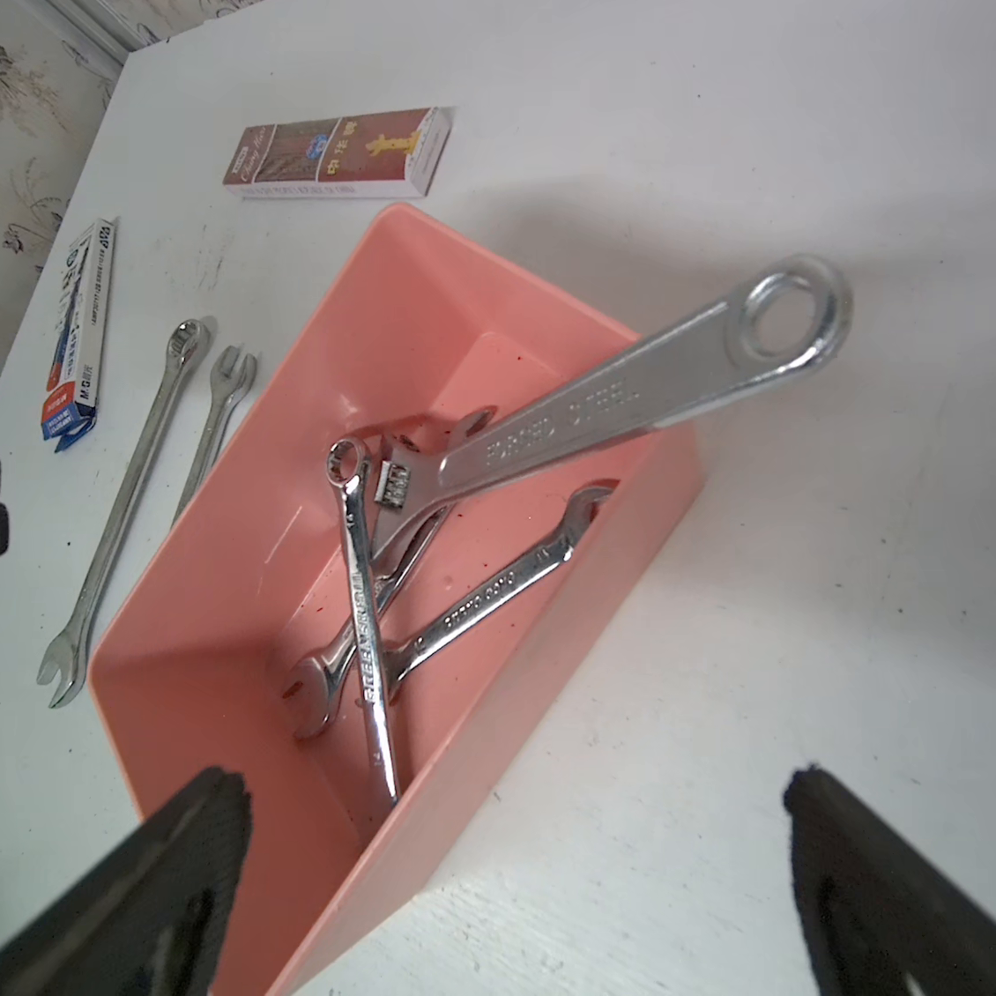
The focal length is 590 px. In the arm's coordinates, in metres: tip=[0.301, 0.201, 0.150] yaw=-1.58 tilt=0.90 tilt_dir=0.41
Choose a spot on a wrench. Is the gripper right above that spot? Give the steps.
Wrench: at (698, 366)
Spot straight below the gripper: (683, 740)
Gap right in the image ≈ 0.030 m
Gap up in the image ≈ 0.089 m
Image right, in the arm's axes = (cos(yaw), sin(yaw)) = (cos(-1.58), sin(-1.58)) = (-0.009, -1.000)
Image up, in the arm's axes = (-sin(yaw), cos(yaw)) = (1.000, -0.009)
Move = gap right × image right + gap up × image up = 0.030 × (-0.009, -1.000) + 0.089 × (1.000, -0.009) = (0.089, -0.031) m
Goal = tip + move = (0.301, 0.201) + (0.089, -0.031) = (0.390, 0.170) m
Length of the move = √(0.089² + (-0.031)²) = 0.094 m
Lined up (within 0.02 m)? 0.094 ≥ 0.02, so no
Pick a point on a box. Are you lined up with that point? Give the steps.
Box: at (363, 156)
Spot straight below the gripper: (683, 740)
Gap right in the image ≈ -0.168 m
Gap up in the image ≈ 0.314 m
Image right, in the arm's axes = (cos(yaw), sin(yaw)) = (cos(-1.58), sin(-1.58)) = (-0.009, -1.000)
Image up, in the arm's axes = (-sin(yaw), cos(yaw)) = (1.000, -0.009)
Move = gap right × image right + gap up × image up = -0.168 × (-0.009, -1.000) + 0.314 × (1.000, -0.009) = (0.316, 0.165) m
Goal = tip + move = (0.301, 0.201) + (0.316, 0.165) = (0.617, 0.366) m
Length of the move = √(0.316² + 0.165²) = 0.356 m
Lined up (within 0.02 m)? 0.356 ≥ 0.02, so no
